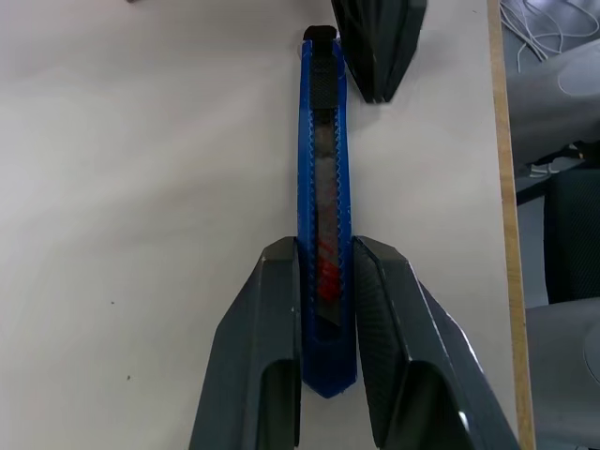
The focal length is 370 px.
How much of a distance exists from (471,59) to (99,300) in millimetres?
144

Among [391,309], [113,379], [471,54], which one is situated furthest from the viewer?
[471,54]

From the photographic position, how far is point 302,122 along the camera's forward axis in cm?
10.9

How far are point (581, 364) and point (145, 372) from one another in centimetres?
28.4

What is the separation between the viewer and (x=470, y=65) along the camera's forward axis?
5.10 inches

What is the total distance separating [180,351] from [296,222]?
47 millimetres

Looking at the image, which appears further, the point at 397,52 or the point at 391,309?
the point at 397,52

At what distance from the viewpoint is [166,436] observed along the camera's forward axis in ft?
0.287

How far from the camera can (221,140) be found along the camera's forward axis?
117 millimetres

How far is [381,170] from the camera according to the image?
11.7 centimetres

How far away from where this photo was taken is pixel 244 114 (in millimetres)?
121

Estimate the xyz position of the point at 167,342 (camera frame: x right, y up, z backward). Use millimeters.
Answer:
(-35, -30, -96)

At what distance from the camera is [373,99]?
0.380 ft

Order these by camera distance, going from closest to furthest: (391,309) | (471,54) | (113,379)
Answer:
(391,309) → (113,379) → (471,54)

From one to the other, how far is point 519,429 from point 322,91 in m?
0.105

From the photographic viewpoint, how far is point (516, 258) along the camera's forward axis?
0.105 meters

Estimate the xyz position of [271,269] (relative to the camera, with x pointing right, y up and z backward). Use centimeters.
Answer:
(-0.6, -0.9, -7.4)

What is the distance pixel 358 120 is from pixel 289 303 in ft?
0.260

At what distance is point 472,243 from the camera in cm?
10.7

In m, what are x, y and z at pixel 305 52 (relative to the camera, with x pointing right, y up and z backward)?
(0.002, 0.056, -0.118)

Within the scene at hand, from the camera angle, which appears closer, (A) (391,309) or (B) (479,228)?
(A) (391,309)

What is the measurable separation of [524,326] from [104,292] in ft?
0.375
